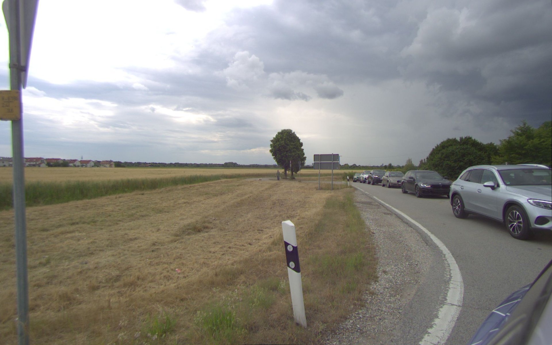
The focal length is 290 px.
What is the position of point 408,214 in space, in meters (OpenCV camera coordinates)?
(4.60, 1.46, 9.65)

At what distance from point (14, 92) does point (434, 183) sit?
16570 millimetres

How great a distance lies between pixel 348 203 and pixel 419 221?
170 inches

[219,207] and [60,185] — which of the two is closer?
[219,207]

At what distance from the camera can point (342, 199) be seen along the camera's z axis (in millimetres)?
14565

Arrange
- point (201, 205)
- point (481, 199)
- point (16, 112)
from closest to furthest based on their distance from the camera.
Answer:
point (16, 112) → point (481, 199) → point (201, 205)

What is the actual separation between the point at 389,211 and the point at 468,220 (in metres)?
2.81

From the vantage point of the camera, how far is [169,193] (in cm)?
1766

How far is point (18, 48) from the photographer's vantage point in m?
1.99

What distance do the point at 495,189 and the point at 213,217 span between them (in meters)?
7.81

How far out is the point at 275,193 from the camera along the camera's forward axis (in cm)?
1966

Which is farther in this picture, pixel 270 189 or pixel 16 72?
pixel 270 189

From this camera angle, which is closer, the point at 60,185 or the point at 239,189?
the point at 60,185

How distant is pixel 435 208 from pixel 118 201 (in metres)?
13.5

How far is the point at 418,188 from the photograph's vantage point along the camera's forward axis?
52.2ft

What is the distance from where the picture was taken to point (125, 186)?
1977cm

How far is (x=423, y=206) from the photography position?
37.4 feet

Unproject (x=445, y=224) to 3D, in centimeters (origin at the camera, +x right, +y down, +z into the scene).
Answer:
(472, 145, 780)

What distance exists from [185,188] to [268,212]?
1368 centimetres

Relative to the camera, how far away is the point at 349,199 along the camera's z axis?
13.0 metres

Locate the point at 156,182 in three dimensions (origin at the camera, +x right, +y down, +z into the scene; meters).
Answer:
(-9.18, 1.00, 22.56)

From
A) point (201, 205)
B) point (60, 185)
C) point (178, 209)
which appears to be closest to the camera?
point (178, 209)

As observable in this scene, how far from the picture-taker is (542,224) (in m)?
5.72
